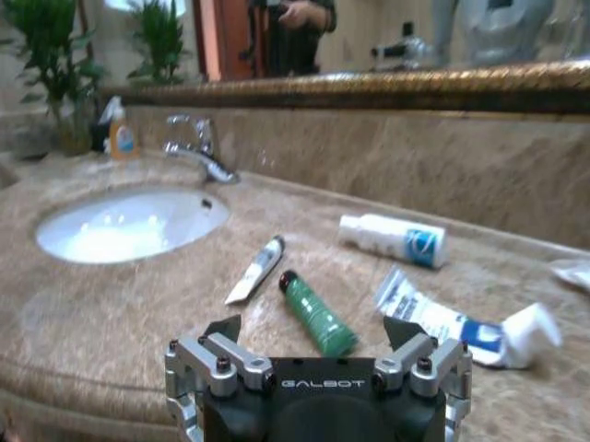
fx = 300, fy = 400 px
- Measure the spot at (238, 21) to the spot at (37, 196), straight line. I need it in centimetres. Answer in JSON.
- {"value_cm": 207.1}
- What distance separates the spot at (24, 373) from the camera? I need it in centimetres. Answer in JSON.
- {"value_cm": 27.6}
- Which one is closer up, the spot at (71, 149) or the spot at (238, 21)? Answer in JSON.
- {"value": "spot at (71, 149)"}
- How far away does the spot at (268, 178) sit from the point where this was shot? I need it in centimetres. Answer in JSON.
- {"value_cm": 75.6}
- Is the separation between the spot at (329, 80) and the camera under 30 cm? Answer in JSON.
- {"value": false}
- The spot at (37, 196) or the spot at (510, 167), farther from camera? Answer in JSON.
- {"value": "spot at (37, 196)"}
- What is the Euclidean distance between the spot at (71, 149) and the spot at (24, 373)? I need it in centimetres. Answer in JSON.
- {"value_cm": 111.8}
